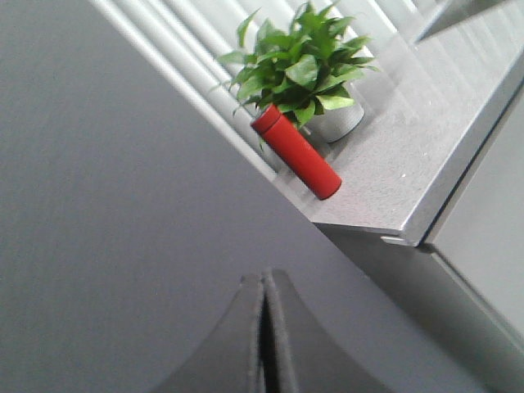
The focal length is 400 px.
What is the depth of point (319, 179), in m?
0.88
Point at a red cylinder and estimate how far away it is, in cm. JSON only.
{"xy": [275, 128], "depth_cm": 83.9}
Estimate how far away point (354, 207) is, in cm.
78.2
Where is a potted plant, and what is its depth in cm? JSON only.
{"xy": [299, 69], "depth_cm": 96.2}
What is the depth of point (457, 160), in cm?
69.2
